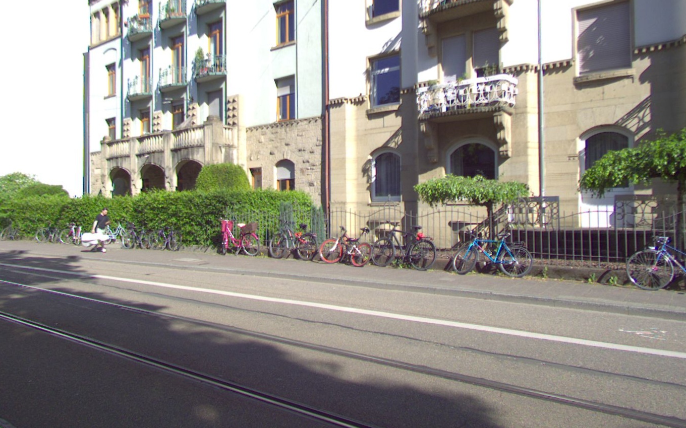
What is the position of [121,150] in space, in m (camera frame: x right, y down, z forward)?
(-12.07, -3.38, 26.37)

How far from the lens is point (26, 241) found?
2446cm

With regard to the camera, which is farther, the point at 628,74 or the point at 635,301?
the point at 628,74

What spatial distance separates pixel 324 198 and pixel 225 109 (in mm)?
7218

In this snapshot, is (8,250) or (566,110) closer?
(566,110)

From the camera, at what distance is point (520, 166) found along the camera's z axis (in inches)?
644

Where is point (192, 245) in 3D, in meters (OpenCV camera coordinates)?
(-5.15, 1.06, 16.87)

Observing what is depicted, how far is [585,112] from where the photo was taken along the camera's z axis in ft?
51.4

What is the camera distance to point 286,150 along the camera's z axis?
22.3 metres

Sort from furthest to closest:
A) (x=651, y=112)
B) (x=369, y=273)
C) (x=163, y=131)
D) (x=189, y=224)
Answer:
(x=163, y=131) → (x=189, y=224) → (x=651, y=112) → (x=369, y=273)

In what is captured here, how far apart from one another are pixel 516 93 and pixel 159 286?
40.3 ft

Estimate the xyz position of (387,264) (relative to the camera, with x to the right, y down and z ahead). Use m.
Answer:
(1.03, 1.16, 12.24)

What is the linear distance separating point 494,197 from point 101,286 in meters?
9.25

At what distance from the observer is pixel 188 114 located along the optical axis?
83.1 ft

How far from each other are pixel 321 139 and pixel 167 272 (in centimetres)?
1045

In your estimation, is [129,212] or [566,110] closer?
[566,110]

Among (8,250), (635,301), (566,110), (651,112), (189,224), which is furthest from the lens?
(8,250)

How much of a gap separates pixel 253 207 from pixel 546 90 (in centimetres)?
1005

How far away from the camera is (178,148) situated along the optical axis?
2354 centimetres

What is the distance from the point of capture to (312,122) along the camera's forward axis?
21.4 metres

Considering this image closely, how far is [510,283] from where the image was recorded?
989 cm

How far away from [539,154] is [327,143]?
821 cm

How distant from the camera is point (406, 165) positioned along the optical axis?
62.4 ft
